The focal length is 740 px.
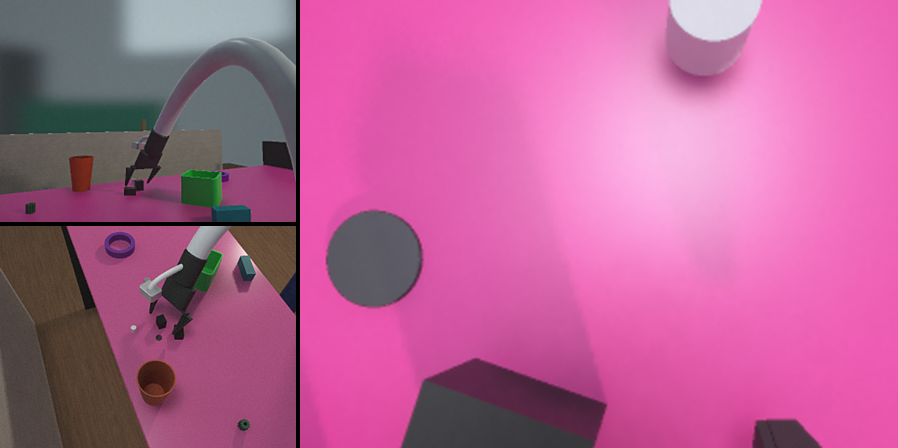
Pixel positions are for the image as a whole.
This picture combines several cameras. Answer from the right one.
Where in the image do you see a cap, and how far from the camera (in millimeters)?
(711, 13), 118 millimeters

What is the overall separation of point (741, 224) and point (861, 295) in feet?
0.079

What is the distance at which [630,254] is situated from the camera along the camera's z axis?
0.442 ft

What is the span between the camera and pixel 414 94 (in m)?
0.140

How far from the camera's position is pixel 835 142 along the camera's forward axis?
5.29 inches

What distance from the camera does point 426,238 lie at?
0.137 meters

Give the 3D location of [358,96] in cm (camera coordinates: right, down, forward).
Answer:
(-4.6, -2.5, 14.0)

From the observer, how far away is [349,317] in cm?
13.7

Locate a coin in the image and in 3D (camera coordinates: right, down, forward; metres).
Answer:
[374,260], at (-0.042, 0.007, 0.135)

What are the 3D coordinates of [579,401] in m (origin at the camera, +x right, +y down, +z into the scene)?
(-0.003, 0.031, 0.126)

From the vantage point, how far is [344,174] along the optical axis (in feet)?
0.457

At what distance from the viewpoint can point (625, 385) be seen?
13.3cm

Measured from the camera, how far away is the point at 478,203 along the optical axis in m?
0.137
